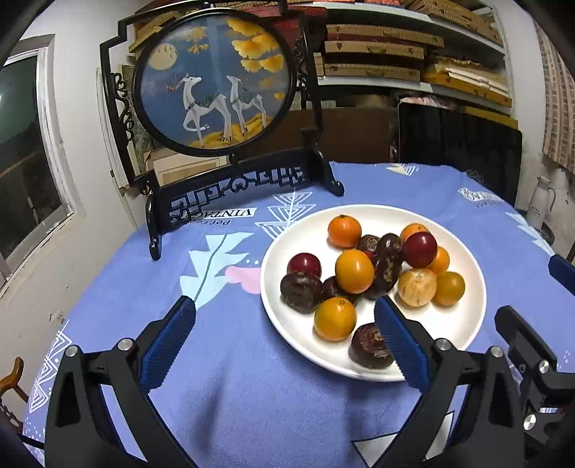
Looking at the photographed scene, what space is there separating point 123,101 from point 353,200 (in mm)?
470

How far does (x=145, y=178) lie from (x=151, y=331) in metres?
0.35

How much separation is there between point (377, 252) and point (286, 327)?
0.431ft

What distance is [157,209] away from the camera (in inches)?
14.32

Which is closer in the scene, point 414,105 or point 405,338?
point 405,338

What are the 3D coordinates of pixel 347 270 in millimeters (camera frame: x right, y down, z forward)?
(56, 30, 189)

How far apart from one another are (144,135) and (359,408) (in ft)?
5.41

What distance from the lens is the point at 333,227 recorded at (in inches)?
10.93

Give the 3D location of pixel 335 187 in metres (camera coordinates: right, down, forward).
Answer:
(0.104, -0.100, 0.433)

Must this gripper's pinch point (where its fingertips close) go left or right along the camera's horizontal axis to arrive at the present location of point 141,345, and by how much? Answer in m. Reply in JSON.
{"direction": "left", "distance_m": 0.055}

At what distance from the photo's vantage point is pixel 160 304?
247 mm

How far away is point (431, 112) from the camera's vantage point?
0.78 metres

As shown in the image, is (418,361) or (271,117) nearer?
(418,361)

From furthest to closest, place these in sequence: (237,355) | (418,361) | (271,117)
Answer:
(271,117) > (237,355) > (418,361)

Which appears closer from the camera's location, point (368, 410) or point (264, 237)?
point (368, 410)

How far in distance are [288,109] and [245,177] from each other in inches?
6.27

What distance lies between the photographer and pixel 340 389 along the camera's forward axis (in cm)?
14.7

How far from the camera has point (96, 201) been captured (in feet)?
2.94

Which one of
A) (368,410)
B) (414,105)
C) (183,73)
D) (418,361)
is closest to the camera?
(418,361)

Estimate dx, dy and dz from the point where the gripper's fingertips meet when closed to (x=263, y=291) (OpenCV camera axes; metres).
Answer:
(-0.019, 0.017, 0.074)

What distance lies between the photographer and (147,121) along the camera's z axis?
29.1cm

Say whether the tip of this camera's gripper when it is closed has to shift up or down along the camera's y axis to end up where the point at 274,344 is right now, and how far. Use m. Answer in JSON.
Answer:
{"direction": "down", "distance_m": 0.068}

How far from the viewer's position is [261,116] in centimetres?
37.0

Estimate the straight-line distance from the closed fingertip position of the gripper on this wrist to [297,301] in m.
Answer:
0.07

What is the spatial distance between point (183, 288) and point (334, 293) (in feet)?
0.64

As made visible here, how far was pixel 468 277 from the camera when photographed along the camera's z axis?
185mm

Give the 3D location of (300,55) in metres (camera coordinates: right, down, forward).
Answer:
(0.032, -0.361, 0.332)
